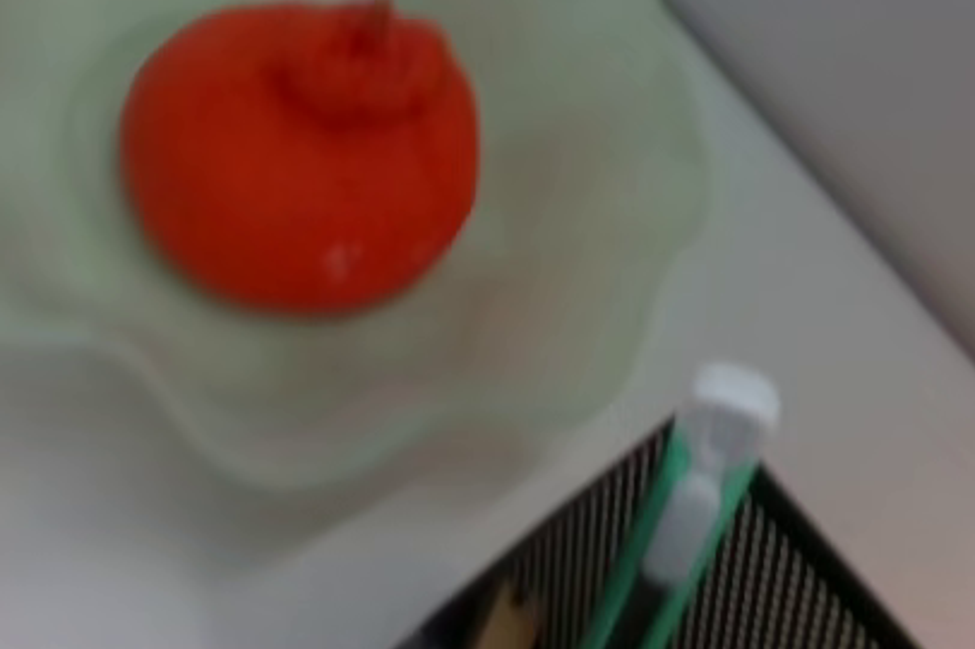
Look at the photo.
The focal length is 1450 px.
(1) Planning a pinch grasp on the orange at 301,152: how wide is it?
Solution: 0.086 m
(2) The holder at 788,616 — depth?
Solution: 0.271 m
